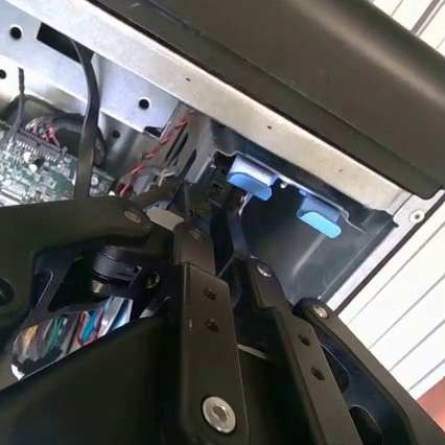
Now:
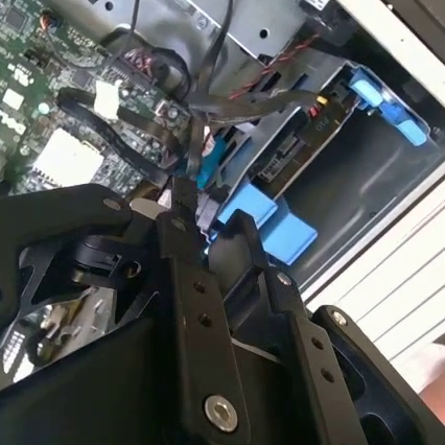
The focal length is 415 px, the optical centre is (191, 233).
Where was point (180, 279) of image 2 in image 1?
on the gripper
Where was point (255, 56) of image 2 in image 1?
[141, 130]
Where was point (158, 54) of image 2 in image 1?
[60, 122]
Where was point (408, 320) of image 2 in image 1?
[410, 357]
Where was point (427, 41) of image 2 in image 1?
[305, 123]
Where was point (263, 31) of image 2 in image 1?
[143, 101]
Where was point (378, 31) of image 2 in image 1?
[234, 122]
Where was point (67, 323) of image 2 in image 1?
hidden
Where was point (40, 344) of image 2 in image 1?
hidden
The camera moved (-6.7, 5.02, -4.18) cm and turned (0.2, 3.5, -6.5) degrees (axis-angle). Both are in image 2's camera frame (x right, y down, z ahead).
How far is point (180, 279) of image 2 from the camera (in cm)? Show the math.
Match in image 1: it moves with the camera, so can't triangulate
Depth by eye ≈ 9.1 cm
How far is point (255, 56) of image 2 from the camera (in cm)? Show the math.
Match in image 1: (141, 130)
Lens distortion: small
With the camera's turn undone = (141, 130) rotated by (-0.2, -3.5, 6.5) degrees = (127, 124)
Shift in x = 127 − 255 = -128 px
Pixels from centre = 127 − 191 = -64 px
Depth = (focal length × move right − pixels from centre × move ahead) ÷ shift = (415 × (-6.7) − (-64) × (-4.18)) ÷ (-128) = (-2780.5 − 267.52) ÷ (-128) = -3048.02 ÷ (-128) = 23.8 cm
